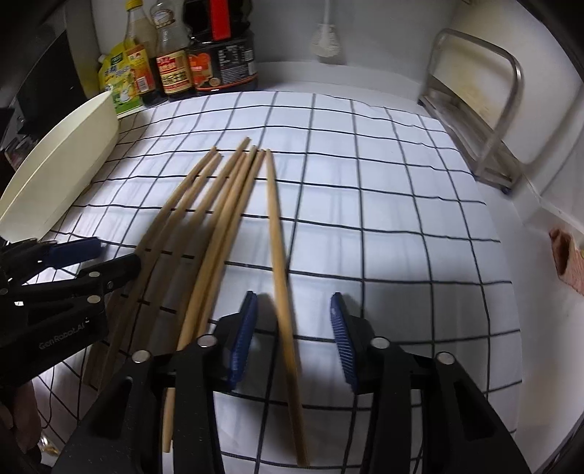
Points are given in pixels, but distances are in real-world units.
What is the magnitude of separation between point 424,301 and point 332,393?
0.257 ft

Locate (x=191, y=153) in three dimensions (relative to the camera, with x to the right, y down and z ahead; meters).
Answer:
(-0.104, -0.097, 0.198)

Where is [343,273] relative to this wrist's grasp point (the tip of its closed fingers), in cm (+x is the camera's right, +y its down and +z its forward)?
(3.0, -2.1, 0.6)

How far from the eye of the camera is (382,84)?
0.948 feet

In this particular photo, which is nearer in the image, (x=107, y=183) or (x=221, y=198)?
(x=221, y=198)

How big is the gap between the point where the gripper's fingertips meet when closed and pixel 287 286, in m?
0.015

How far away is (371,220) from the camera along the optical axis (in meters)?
0.155

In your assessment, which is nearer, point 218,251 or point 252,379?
point 252,379

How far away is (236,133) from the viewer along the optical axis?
21.1cm

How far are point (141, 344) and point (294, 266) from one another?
0.112 m

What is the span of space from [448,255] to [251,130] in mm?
216

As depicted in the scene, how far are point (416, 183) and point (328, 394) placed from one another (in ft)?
0.574

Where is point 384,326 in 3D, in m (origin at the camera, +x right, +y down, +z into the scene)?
(0.053, 0.045, 0.117)

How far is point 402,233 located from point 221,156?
0.170 metres

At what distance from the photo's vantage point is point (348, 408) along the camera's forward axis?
0.310 ft

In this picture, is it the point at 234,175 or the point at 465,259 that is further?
the point at 234,175

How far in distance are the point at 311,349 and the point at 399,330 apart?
0.173ft

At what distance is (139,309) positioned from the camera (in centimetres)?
12.0

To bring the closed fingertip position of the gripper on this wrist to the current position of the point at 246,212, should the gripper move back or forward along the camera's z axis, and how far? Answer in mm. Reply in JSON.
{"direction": "forward", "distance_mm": 29}

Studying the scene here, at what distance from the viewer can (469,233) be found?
0.139 metres

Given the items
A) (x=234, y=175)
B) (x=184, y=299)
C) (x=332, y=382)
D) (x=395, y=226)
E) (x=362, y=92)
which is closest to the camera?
(x=332, y=382)

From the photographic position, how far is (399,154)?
187 millimetres

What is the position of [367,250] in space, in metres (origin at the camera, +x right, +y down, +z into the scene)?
(0.049, 0.001, 0.143)

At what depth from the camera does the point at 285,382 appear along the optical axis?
0.104m

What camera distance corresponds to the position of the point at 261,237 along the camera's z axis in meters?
0.149

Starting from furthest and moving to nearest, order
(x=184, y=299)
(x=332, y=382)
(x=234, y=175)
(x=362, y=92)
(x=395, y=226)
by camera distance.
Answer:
(x=362, y=92) > (x=234, y=175) > (x=395, y=226) > (x=184, y=299) > (x=332, y=382)

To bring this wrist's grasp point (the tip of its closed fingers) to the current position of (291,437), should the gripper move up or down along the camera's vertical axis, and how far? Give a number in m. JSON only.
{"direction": "down", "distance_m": 0.062}
